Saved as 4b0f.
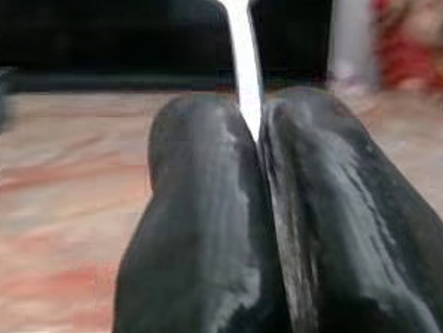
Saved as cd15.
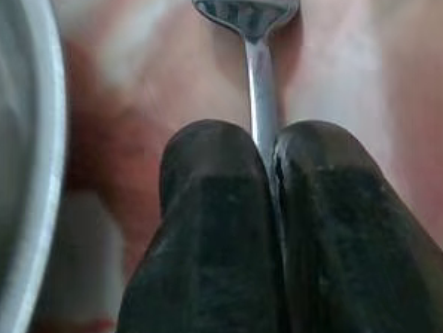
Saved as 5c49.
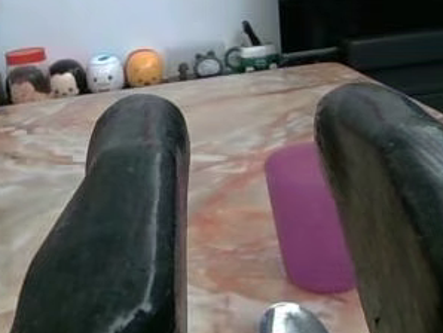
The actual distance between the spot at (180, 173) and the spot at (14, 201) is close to 52.7 cm.
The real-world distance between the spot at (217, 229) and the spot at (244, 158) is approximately 15.9 cm.
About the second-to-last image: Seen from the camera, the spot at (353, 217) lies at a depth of 6.8 cm.
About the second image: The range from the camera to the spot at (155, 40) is 13.4 cm.
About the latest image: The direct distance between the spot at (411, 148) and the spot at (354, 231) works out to 2.5 cm.
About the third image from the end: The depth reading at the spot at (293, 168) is 7.6 cm.
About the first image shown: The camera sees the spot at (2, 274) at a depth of 41.7 cm.
